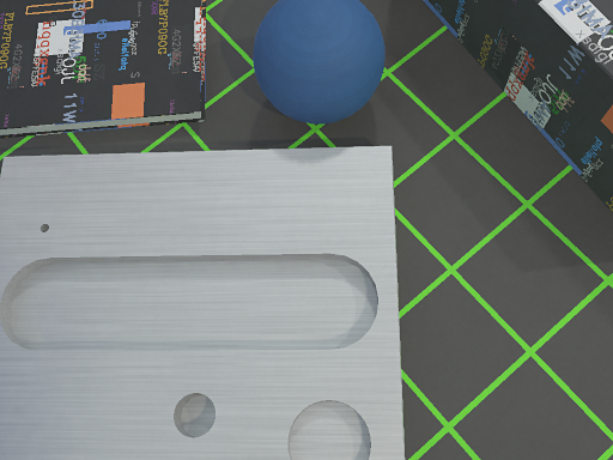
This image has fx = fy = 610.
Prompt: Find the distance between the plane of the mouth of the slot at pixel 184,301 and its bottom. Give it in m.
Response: 0.010

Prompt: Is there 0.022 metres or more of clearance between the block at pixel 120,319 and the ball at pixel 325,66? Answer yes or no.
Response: no

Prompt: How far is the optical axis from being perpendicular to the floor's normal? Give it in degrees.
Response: 71

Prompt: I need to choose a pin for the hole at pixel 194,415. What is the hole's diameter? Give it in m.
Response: 0.019

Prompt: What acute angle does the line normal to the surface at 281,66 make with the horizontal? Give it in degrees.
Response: 40

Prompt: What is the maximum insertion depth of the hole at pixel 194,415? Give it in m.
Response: 0.012

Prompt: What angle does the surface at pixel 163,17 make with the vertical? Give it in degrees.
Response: 90

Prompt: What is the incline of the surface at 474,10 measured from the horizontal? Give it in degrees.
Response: 90

